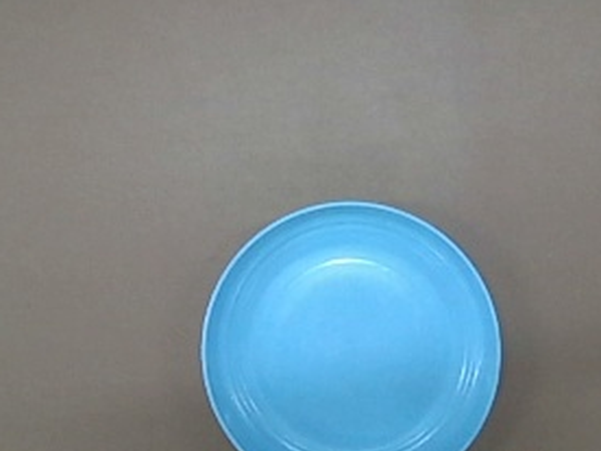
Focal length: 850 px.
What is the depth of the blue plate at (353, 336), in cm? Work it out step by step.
Actual size ~ 19.7 cm
Edge pixels: (203, 352), (499, 352)
Size in the image = 499 - 203 = 296 px
Distance from the camera = focal length * actual size / size in the image = 850 * 19.7 / 296 = 56.6 cm
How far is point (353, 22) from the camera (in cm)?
59.5
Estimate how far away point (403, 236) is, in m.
0.57
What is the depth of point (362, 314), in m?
0.58
